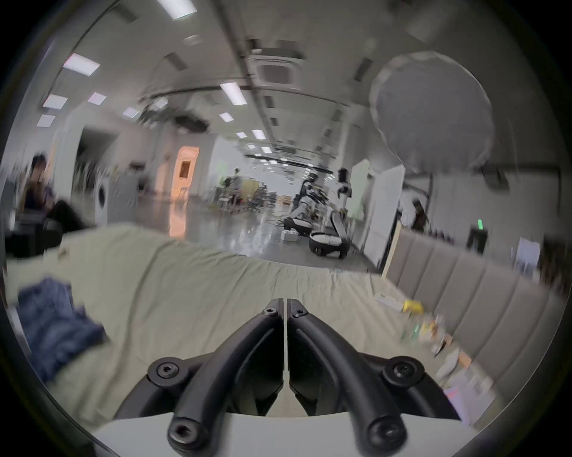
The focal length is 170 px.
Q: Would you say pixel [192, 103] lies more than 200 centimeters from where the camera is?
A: yes
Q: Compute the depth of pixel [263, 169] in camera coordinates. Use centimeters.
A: approx. 622.1 centimeters
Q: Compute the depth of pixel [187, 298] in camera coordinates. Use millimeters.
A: approx. 492 millimeters
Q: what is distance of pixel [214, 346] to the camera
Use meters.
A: approx. 0.335 meters
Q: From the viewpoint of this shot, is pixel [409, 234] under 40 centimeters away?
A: no
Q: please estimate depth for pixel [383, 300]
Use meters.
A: approx. 0.617 meters
